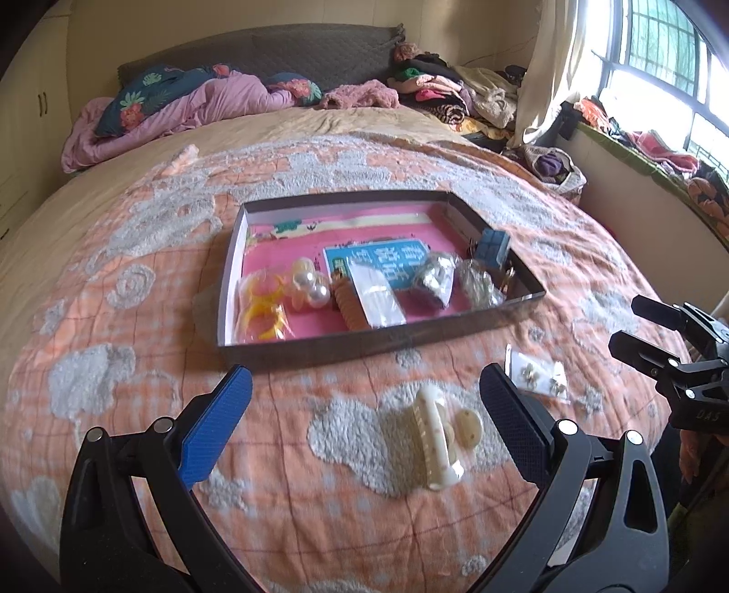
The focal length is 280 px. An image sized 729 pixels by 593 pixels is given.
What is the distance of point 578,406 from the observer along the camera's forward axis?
19.1cm

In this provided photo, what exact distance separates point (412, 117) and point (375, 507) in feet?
4.39

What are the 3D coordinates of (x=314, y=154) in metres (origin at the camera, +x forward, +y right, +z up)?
(0.589, -0.115, 0.314)

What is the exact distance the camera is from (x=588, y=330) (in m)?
0.25

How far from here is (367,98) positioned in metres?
1.23

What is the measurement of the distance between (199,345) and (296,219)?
0.21 metres

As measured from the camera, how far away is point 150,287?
26.0cm

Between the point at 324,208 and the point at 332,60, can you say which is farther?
the point at 332,60

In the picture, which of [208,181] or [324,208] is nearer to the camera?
[324,208]

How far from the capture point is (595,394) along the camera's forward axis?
0.20 metres

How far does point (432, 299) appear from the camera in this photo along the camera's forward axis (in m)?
0.25

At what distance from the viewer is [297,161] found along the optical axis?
1.824ft

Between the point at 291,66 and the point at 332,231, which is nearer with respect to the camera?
the point at 332,231

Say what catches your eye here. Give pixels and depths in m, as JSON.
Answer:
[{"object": "blue case", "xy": [492, 244], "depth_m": 0.282}, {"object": "white earring card", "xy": [540, 377], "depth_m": 0.207}, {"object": "shallow grey box", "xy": [387, 342], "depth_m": 0.217}]

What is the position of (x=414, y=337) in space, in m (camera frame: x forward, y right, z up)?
(0.222, 0.041, -0.038)

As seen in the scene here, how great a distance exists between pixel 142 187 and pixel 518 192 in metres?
0.84

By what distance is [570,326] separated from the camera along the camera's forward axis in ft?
0.84

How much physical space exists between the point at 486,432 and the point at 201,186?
58.0 cm
